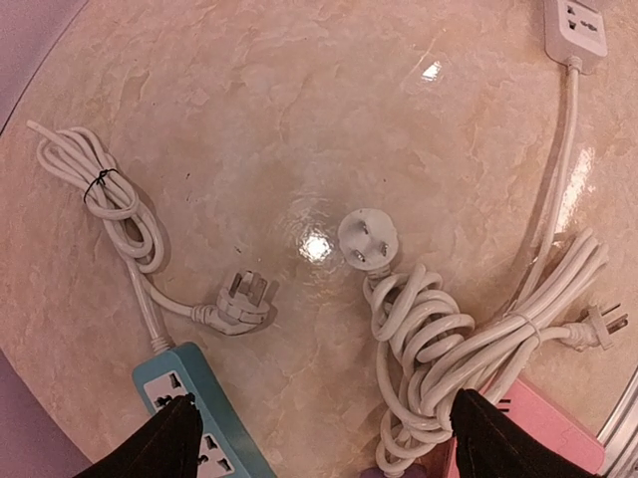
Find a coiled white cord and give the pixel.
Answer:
[439,339]

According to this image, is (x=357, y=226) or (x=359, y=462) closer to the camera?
(x=357, y=226)

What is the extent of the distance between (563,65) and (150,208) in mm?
371

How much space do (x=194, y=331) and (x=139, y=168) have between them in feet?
0.466

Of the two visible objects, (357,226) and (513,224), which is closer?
(357,226)

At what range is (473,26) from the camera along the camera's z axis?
241mm

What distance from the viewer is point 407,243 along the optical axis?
0.762 feet

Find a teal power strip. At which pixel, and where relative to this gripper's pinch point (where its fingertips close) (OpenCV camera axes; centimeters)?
[220,415], offset (-7.0, 7.2, 12.4)

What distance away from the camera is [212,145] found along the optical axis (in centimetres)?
25.8

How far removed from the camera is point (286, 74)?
0.256 meters

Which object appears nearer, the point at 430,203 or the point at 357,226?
the point at 357,226

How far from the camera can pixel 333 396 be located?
0.229 m

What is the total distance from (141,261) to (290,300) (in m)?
0.121

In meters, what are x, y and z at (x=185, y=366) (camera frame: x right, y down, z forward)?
(-0.091, 0.086, 0.216)

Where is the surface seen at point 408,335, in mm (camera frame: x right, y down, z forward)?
(50, 54, 190)

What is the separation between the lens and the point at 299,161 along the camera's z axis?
9.74 inches

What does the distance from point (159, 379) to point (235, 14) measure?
31.0cm

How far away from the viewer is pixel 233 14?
27.0cm

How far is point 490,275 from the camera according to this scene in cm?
22.2
